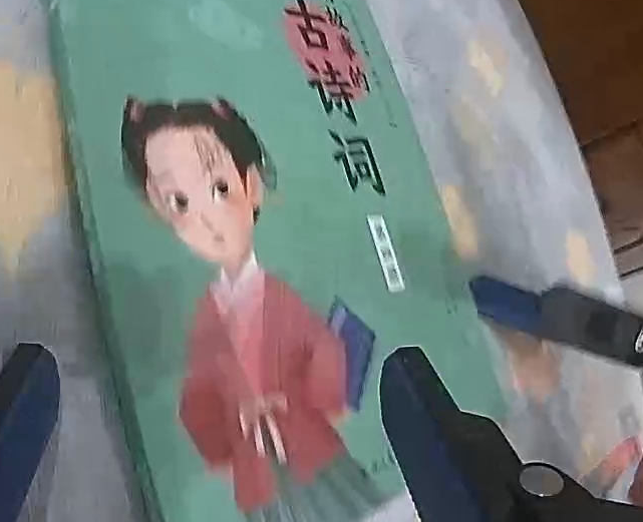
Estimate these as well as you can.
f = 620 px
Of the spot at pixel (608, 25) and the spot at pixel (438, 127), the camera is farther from the spot at pixel (608, 25).
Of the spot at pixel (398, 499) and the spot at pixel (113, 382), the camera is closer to the spot at pixel (113, 382).
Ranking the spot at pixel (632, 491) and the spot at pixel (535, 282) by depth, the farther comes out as the spot at pixel (535, 282).
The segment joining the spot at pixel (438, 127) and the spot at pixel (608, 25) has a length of 45 cm.
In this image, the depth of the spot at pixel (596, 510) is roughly 8 cm.
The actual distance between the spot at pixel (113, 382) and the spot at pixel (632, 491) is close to 27 cm.
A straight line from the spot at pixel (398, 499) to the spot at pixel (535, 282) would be 19 cm long.
